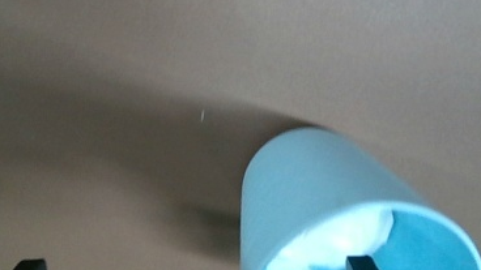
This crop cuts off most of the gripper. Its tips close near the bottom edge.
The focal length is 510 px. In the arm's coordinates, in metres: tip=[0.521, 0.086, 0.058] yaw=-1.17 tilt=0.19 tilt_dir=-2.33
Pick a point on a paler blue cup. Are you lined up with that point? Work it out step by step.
Paler blue cup: pixel (311, 176)
Spot straight below the gripper: (195, 180)
Offset right in the image ≈ 0.040 m
Offset up in the image ≈ 0.022 m
Image right, in the arm's axes = (cos(yaw), sin(yaw)) = (cos(-1.17), sin(-1.17)) = (0.390, -0.921)
Image up, in the arm's axes = (-sin(yaw), cos(yaw)) = (0.921, 0.390)
Move = offset right · image right + offset up · image up = 0.040 · (0.390, -0.921) + 0.022 · (0.921, 0.390) = (0.036, -0.028) m
Target = tip + move = (0.521, 0.086) + (0.036, -0.028) = (0.557, 0.058) m
Distance to move = √(0.036² + (-0.028)²) = 0.046 m
Lined up (within 0.02 m)? 0.046 ≥ 0.02, so no
